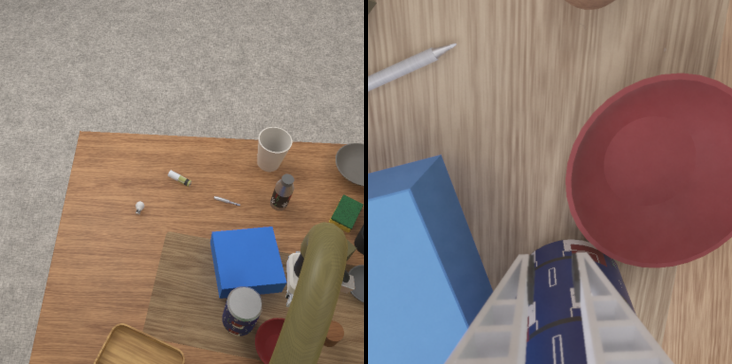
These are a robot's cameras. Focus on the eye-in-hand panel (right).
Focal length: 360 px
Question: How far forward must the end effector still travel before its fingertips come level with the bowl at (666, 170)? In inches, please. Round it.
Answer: 4 inches

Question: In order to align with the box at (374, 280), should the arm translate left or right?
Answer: left

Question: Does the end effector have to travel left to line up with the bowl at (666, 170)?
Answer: no

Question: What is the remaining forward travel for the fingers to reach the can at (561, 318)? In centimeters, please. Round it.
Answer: 3 centimeters

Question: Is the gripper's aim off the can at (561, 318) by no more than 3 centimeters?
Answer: no

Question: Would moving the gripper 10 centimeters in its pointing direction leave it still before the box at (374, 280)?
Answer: no

